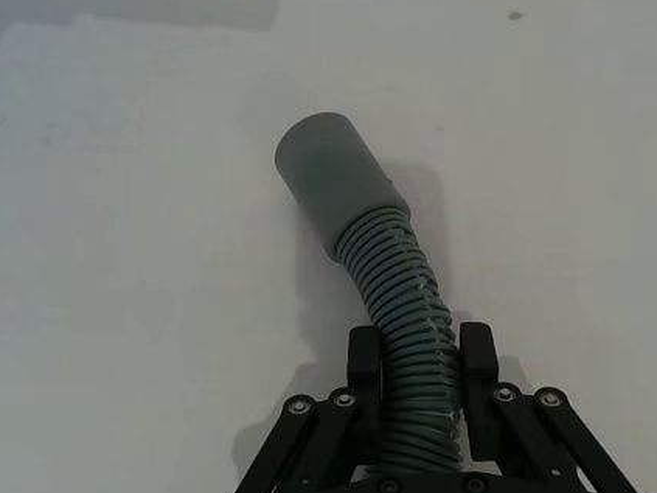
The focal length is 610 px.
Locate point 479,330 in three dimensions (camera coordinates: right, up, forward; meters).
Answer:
(0.040, -0.022, 0.160)

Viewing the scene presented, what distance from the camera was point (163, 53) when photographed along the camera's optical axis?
0.21 m

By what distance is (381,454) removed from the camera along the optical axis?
15.1 centimetres

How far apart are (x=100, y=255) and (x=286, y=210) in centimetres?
5.5

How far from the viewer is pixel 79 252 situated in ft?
0.61

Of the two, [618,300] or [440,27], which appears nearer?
[618,300]

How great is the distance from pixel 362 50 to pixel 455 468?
135mm

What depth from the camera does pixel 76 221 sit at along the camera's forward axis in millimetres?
190

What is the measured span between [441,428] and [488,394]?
1.5 cm

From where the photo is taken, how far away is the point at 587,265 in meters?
0.17

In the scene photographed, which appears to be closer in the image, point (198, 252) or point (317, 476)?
point (317, 476)

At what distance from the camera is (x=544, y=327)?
6.26 inches

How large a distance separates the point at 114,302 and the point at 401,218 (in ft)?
0.28

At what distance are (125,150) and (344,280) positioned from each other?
8.3 cm

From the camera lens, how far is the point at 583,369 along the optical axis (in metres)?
0.15

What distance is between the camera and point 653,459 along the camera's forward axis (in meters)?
0.14

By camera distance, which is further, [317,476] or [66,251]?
[66,251]

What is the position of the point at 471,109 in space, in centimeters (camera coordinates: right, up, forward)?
(4.5, 4.3, 19.1)

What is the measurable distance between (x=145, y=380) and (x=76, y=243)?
48 millimetres

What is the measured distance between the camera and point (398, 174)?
0.604 feet

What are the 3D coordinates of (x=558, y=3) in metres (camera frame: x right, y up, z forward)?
(0.079, 0.084, 0.206)
